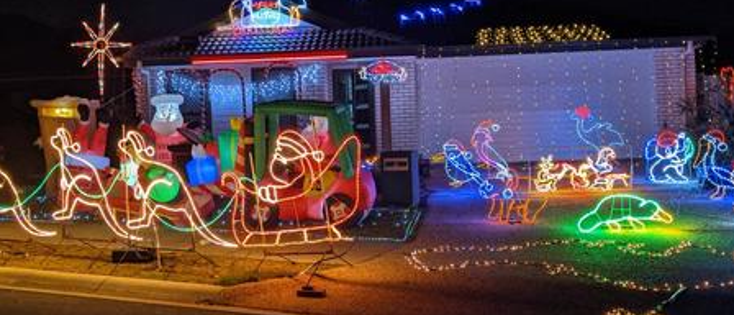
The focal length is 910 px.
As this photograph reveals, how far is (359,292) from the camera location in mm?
9233

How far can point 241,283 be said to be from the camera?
967cm

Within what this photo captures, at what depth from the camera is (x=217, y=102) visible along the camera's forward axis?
64.2ft

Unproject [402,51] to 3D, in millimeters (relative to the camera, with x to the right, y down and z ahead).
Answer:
(704, -2123, 18316)

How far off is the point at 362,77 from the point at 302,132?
5500 mm

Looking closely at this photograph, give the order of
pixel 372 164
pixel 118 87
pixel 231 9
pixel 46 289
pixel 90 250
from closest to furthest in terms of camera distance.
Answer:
pixel 46 289, pixel 90 250, pixel 372 164, pixel 231 9, pixel 118 87

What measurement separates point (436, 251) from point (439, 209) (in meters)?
3.45

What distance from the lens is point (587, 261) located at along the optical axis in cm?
1049

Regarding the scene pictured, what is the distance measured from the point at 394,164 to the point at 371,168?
0.40m

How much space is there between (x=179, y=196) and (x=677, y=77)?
1055cm

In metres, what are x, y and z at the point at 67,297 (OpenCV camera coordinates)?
(-3.09, 1.45, 9.29)

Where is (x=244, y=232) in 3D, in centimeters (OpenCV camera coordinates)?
(-168, 103, 1252)

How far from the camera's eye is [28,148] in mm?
22214

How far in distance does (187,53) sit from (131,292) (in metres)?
9.87

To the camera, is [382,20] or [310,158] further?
[382,20]

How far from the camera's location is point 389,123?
63.0ft

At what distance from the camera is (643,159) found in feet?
62.3

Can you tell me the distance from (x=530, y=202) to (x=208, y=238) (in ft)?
18.6

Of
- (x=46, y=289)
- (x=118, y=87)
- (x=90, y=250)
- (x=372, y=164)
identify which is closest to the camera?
(x=46, y=289)

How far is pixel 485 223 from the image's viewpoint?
13180mm

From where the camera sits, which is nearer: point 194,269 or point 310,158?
point 194,269

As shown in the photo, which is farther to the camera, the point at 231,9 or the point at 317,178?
the point at 231,9

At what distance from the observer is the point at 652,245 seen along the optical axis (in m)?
11.3
